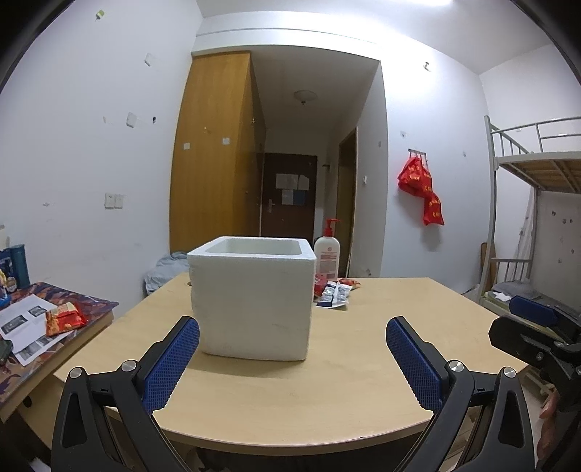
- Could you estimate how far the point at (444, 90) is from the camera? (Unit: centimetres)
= 151
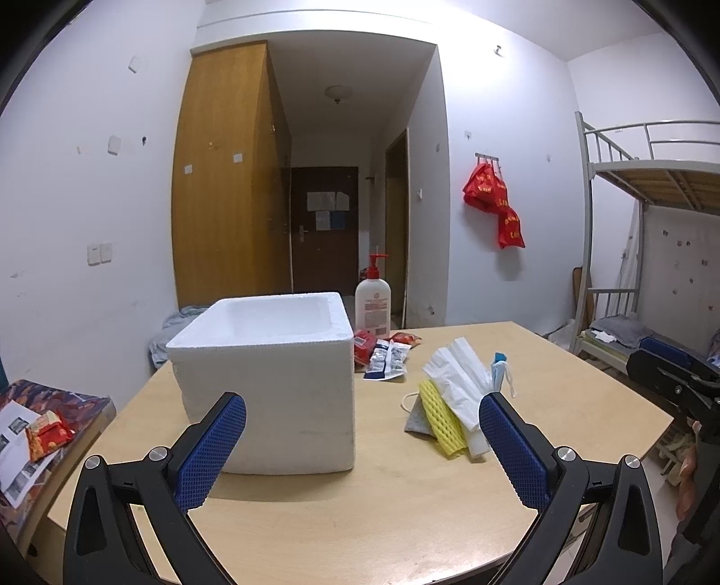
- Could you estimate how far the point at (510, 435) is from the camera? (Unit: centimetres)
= 8
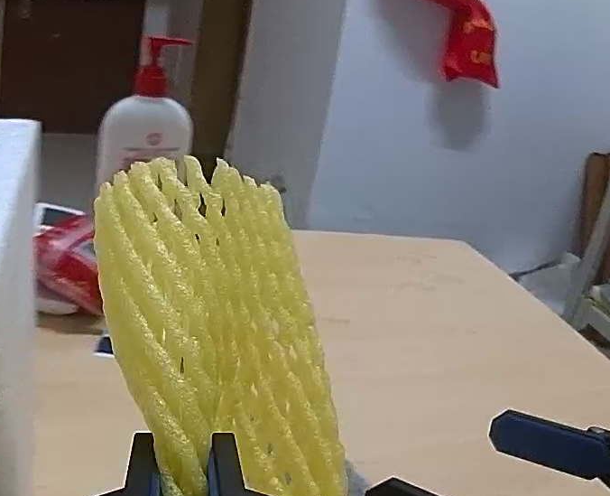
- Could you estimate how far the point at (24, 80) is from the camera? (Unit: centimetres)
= 355
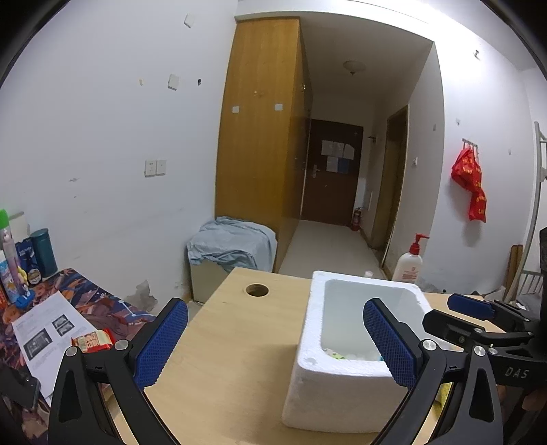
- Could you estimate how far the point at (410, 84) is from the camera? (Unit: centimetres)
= 155
